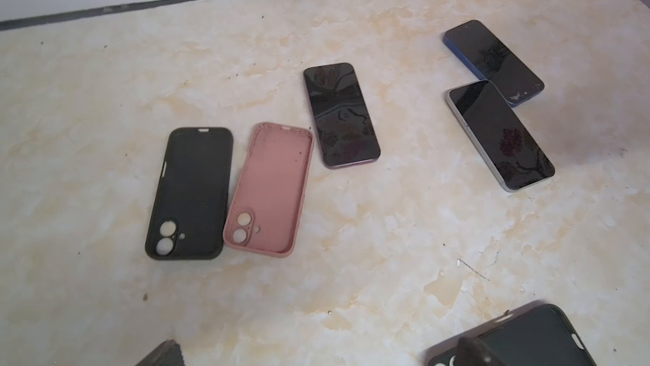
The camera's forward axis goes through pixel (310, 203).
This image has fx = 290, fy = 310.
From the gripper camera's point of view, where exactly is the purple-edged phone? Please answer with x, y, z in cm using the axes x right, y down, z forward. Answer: 3.1, -9.2, 36.5
